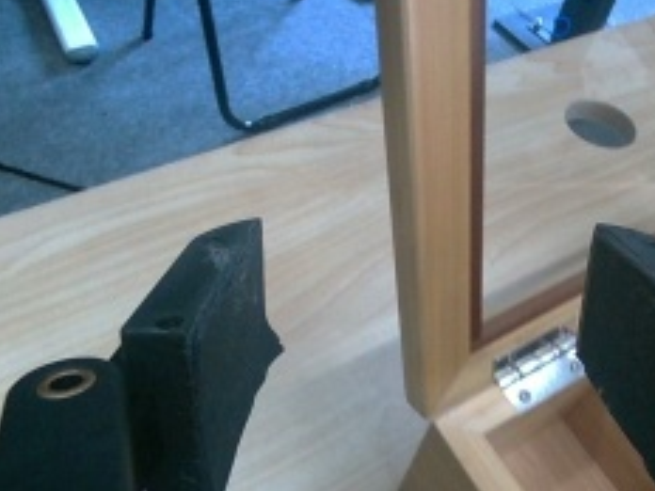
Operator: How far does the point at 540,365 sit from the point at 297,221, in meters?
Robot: 0.168 meters
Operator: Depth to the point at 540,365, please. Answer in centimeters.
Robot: 20.6 centimeters
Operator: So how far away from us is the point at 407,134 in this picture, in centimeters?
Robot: 14.6 centimeters
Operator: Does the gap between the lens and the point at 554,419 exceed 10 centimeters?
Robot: Yes
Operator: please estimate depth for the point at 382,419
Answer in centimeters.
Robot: 27.0 centimeters
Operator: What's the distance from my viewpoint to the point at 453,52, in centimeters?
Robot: 14.1 centimeters
